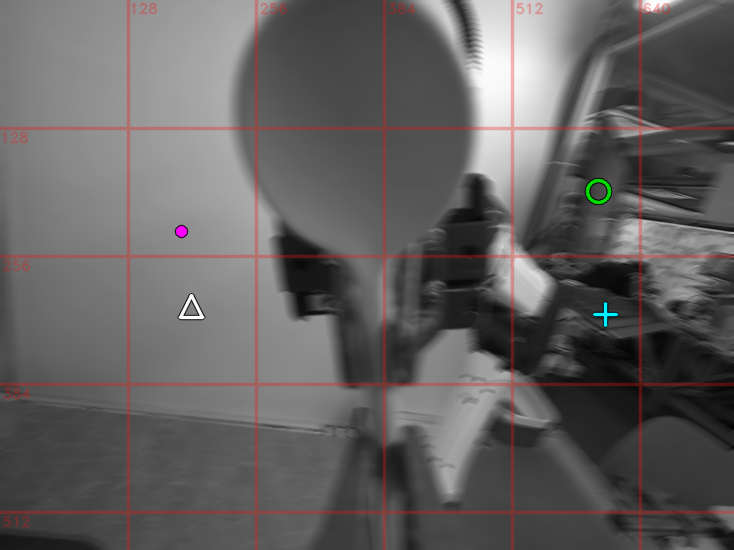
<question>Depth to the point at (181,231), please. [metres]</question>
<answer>Around 0.603 meters.</answer>
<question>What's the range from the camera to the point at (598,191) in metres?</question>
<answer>The point at (598,191) sits about 0.547 meters away.</answer>
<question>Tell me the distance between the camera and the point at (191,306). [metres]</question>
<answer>It's roughly 0.640 meters from the lens.</answer>
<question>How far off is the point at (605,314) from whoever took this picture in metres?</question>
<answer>That's 0.624 meters.</answer>
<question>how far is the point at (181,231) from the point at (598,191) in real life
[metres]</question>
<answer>My estimate is 0.780 meters.</answer>
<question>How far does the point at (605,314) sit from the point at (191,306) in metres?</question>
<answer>Estimated: 0.849 meters.</answer>
